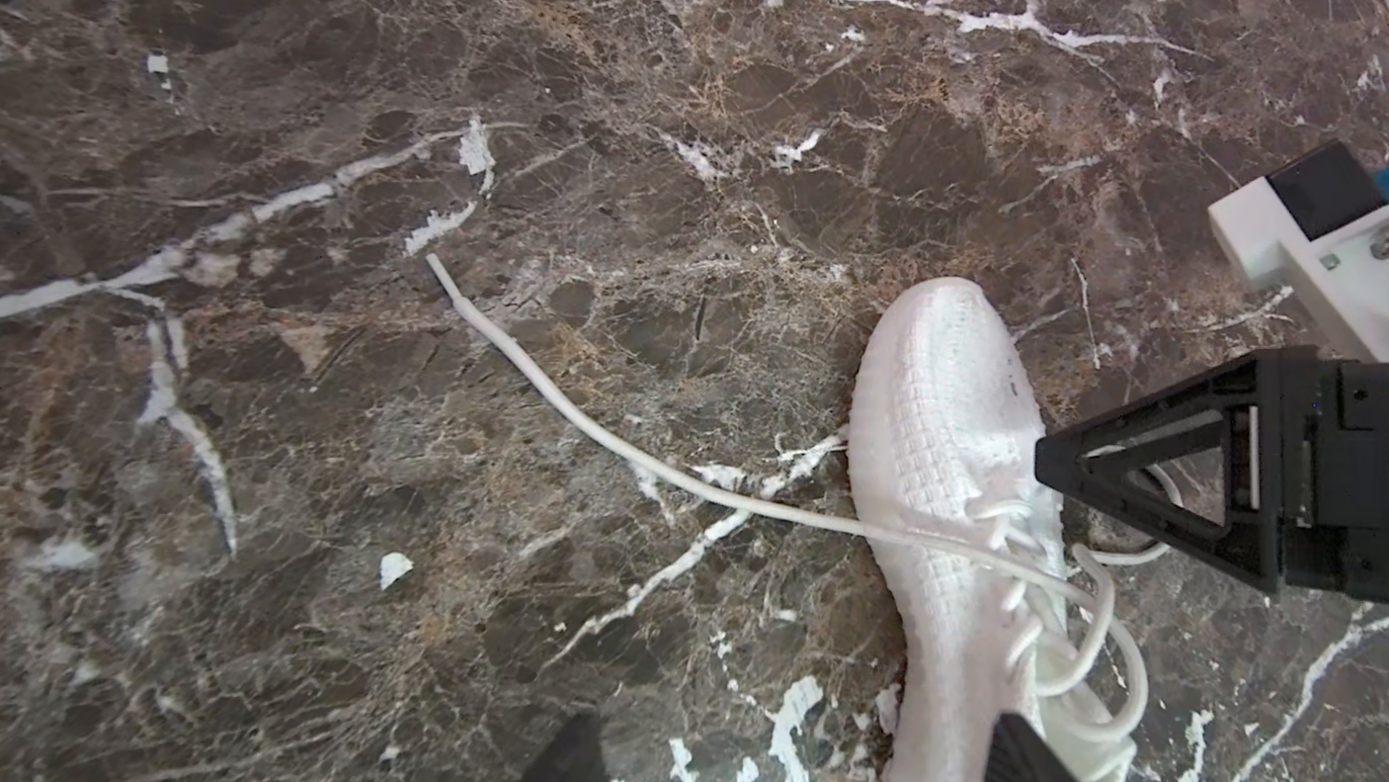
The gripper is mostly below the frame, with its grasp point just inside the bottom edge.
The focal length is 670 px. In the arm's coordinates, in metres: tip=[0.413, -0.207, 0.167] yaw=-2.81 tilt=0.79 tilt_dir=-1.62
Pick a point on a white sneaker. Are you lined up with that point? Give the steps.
White sneaker: pixel (945, 415)
Going straight down, the gripper lands at: (625, 639)
Gap right in the image ≈ 0.120 m
Gap up in the image ≈ 0.077 m
Image right, in the arm's axes = (cos(yaw), sin(yaw)) = (cos(-2.81), sin(-2.81)) = (-0.946, -0.326)
Image up, in the arm's axes = (-sin(yaw), cos(yaw)) = (0.326, -0.946)
Move = gap right × image right + gap up × image up = 0.120 × (-0.946, -0.326) + 0.077 × (0.326, -0.946) = (-0.088, -0.112) m
New position = tip + move = (0.413, -0.207) + (-0.088, -0.112) = (0.325, -0.319) m
Length of the move = √((-0.088)² + (-0.112)²) = 0.142 m
Lined up (within 0.02 m)? 0.142 ≥ 0.02, so no
